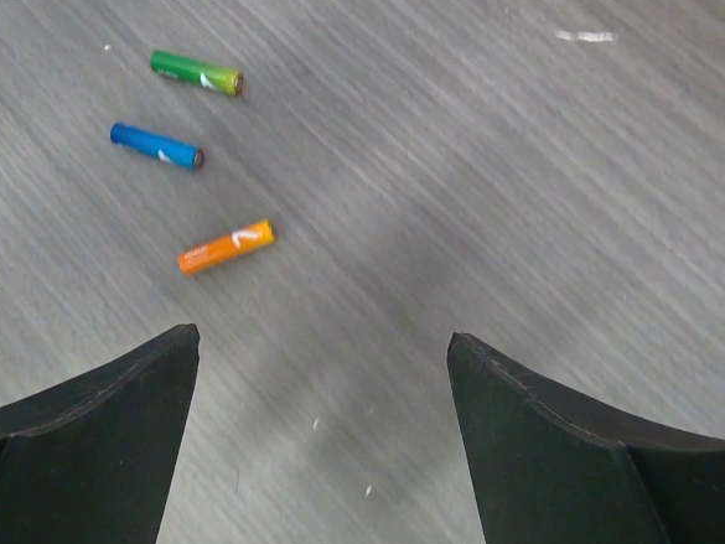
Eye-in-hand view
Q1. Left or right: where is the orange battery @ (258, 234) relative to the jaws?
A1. left

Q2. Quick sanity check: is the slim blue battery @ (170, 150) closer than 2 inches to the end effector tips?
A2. no

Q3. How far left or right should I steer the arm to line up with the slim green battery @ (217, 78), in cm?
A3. 4.8 centimetres to the left

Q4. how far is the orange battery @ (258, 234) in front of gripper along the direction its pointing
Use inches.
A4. 2.6 inches

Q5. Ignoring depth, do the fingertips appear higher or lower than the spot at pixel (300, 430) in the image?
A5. higher

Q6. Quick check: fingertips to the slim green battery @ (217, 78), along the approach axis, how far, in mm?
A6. 125 millimetres

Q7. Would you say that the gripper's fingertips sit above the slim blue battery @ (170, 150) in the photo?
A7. no

